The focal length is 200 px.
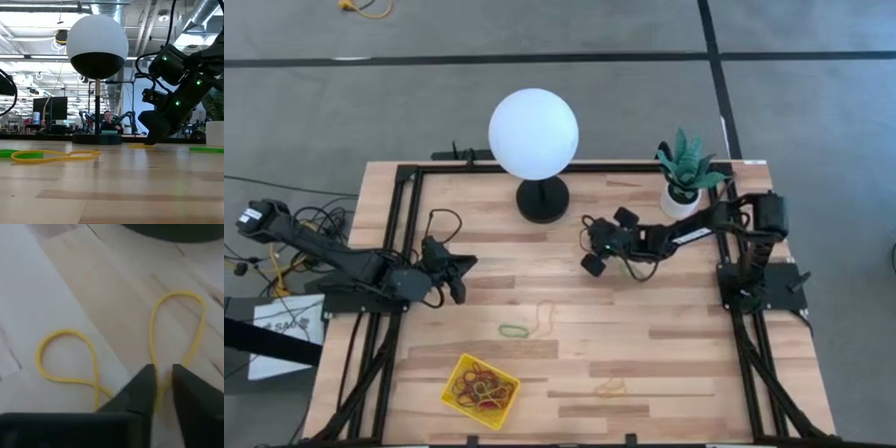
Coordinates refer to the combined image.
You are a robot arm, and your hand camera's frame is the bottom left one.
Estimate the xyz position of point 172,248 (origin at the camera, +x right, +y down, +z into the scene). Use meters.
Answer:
(0.041, -0.059, 0.131)

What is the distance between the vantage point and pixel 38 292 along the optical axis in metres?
0.12

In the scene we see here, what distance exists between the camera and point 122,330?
108 millimetres

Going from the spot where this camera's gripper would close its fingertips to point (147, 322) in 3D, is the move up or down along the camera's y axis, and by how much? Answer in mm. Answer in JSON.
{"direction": "up", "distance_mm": 27}

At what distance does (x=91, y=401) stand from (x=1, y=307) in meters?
0.07

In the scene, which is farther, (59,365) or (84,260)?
(84,260)

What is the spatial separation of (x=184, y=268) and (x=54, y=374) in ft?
0.32

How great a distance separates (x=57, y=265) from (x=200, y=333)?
91mm

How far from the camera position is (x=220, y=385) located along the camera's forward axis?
97mm

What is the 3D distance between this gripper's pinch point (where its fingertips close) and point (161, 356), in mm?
10

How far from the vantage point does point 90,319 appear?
11.0 centimetres

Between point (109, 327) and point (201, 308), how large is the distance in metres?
0.06

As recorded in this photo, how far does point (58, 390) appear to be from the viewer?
9.7cm

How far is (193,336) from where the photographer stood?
4.17 inches

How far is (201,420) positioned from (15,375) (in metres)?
0.08

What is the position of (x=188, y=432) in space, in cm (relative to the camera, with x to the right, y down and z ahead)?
(3.0, 3.7, 7.4)

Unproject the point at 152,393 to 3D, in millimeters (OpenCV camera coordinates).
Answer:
(16, 22, 76)

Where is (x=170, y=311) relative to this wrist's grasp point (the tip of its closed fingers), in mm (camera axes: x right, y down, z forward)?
(5, -33, 5)

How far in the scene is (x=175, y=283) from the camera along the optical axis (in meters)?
0.12

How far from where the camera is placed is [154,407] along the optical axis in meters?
0.09

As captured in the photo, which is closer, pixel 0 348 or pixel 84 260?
pixel 0 348

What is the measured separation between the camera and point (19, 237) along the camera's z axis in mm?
132

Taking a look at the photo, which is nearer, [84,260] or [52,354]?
[52,354]

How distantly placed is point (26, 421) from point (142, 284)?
0.10 meters

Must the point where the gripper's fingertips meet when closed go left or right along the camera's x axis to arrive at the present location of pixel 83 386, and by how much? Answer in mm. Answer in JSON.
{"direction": "left", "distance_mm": 41}
